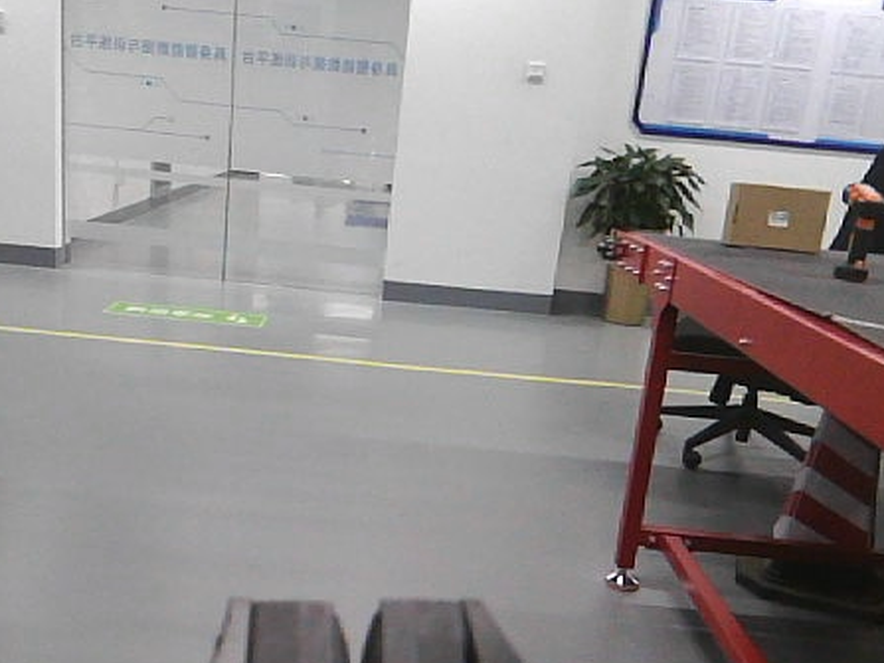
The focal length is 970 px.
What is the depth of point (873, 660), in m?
2.065
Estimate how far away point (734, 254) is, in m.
2.293
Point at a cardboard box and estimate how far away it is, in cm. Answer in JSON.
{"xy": [772, 218], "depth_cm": 239.6}
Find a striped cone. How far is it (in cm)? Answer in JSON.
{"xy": [827, 507], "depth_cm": 227.0}
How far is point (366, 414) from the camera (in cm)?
339.3
